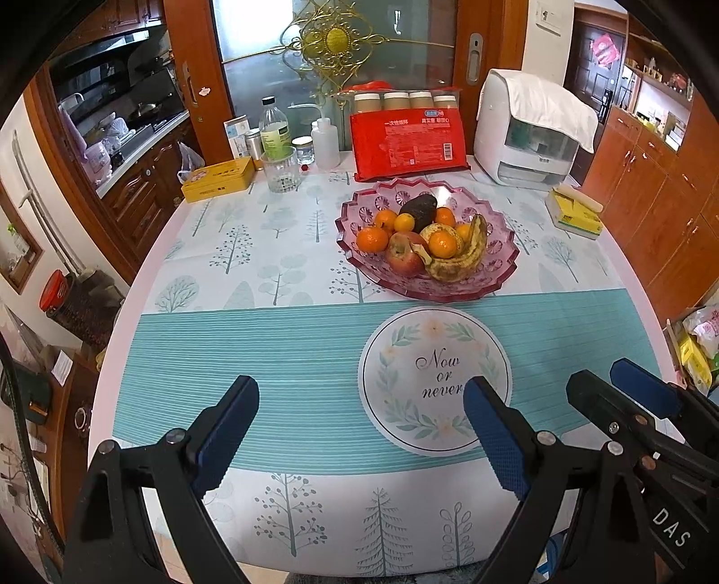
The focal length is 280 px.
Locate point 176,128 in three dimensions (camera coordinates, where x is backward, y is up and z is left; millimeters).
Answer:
(-1277, 1190, 1219)

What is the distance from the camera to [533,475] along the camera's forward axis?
0.180 feet

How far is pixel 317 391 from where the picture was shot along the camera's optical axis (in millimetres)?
323

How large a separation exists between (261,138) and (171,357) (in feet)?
1.79

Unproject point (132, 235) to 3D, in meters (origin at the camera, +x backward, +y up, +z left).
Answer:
(-1.060, 0.365, 1.179)

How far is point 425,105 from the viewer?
1.602ft

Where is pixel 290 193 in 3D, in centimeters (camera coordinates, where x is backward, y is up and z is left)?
(-56.4, 24.6, 14.7)

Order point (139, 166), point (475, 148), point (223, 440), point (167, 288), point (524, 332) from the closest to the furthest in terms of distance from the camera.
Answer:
1. point (223, 440)
2. point (524, 332)
3. point (167, 288)
4. point (475, 148)
5. point (139, 166)

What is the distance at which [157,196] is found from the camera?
4.059 feet

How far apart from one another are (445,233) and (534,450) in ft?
1.09

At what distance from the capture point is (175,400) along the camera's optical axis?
0.31 metres

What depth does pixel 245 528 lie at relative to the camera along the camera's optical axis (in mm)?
221

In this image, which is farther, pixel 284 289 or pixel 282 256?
pixel 282 256

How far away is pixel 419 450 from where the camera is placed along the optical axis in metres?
0.28

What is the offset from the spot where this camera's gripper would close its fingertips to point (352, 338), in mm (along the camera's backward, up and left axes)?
(-232, -10, 7)

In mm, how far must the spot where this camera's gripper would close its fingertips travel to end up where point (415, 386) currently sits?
214

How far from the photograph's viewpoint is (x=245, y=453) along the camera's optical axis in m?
0.28

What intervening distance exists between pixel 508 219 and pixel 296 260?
17.09 inches

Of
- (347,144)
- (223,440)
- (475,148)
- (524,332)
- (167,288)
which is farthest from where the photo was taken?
(347,144)

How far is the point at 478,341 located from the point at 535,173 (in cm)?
51.2

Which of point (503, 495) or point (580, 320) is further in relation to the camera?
point (580, 320)

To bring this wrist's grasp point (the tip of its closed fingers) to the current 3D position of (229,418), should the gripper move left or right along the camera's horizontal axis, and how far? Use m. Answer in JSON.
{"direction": "left", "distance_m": 0.045}

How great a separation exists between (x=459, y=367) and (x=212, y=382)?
12.93 inches

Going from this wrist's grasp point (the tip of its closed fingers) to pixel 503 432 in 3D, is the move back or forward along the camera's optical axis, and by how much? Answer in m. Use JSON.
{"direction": "back", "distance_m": 0.057}

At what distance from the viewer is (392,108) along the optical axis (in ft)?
1.57

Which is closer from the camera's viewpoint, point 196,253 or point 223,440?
point 223,440

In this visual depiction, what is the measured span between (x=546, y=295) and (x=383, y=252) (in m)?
0.29
